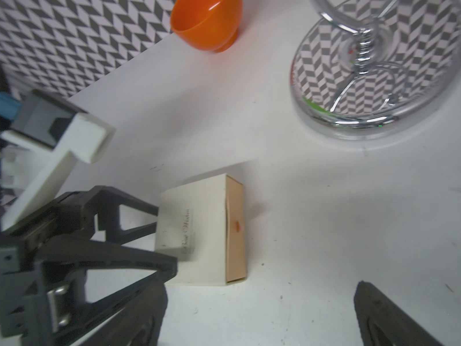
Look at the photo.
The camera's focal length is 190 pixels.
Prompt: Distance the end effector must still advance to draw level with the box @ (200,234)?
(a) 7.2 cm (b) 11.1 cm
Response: a

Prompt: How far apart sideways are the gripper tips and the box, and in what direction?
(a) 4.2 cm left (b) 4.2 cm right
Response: a

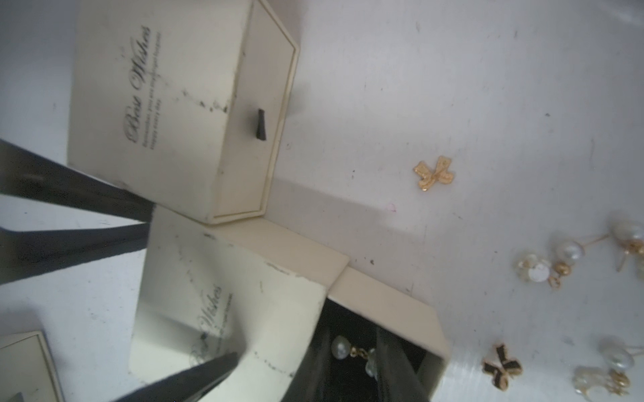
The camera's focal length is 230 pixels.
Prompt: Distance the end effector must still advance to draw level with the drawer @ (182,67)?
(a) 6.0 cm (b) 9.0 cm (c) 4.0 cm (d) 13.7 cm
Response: c

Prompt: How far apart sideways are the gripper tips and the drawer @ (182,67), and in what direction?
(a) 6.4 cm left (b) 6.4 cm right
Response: a

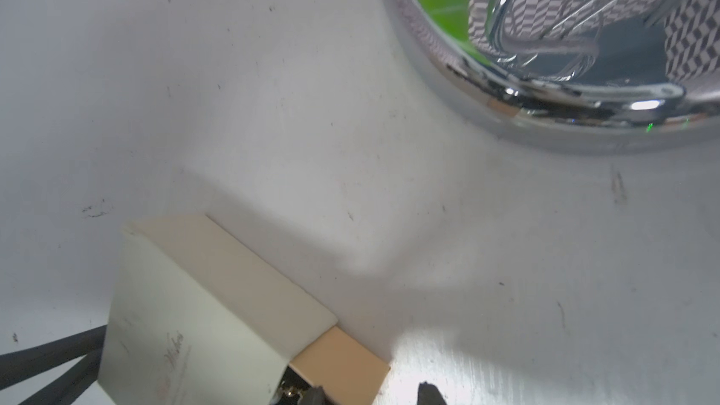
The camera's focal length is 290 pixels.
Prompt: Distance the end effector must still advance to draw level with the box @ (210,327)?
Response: 2.2 cm.

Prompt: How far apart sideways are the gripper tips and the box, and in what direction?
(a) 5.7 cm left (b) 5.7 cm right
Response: a

